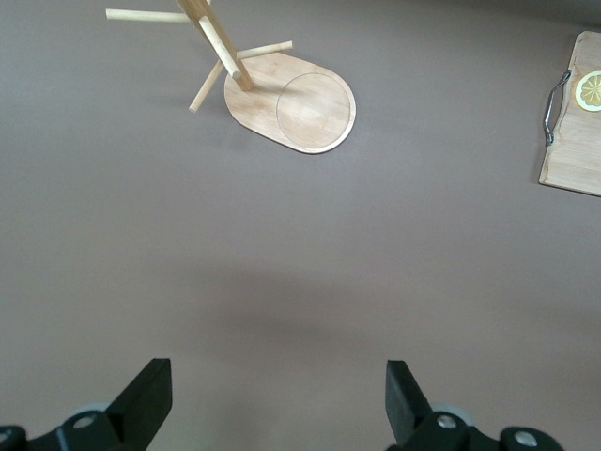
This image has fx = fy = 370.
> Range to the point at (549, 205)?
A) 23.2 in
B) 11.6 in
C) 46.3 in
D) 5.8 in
A
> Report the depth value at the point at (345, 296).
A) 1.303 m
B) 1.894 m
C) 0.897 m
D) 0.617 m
D
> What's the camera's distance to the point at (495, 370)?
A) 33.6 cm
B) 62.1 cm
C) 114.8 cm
B
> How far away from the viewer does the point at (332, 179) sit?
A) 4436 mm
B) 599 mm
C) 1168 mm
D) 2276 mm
B
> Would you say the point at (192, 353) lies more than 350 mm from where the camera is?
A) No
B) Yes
B
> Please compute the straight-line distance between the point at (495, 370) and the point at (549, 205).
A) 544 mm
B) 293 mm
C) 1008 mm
B
